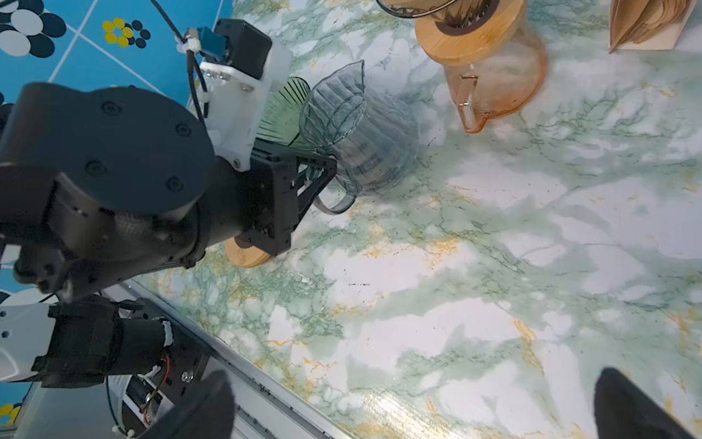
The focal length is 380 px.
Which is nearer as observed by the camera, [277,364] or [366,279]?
[366,279]

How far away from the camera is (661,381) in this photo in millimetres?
235

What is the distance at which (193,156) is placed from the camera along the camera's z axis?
189 millimetres

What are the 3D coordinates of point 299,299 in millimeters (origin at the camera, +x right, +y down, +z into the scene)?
(-53, 84, 459)

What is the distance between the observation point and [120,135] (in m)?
0.17

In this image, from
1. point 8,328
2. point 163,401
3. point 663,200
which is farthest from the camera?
point 163,401

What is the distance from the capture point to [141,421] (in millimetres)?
558

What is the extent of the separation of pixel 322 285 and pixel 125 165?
292 millimetres

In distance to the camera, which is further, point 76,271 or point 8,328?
point 8,328

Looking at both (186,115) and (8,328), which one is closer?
(186,115)

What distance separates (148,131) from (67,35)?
684 millimetres

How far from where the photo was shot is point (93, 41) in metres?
0.71

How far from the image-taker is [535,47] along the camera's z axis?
305 mm

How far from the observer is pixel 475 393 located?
1.019 ft

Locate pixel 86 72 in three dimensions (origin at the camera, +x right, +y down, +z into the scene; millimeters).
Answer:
(-455, -247, 719)

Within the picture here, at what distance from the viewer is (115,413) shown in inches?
23.67

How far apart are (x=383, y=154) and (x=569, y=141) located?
0.573 feet

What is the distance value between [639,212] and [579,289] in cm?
7.4

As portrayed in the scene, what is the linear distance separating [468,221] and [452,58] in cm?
14.4

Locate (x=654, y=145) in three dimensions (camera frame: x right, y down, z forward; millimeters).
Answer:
(246, -56, 263)

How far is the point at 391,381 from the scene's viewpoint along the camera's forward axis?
36.1cm

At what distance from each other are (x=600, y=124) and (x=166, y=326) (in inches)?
22.68

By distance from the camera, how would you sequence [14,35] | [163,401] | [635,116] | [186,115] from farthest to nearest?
[14,35], [163,401], [635,116], [186,115]
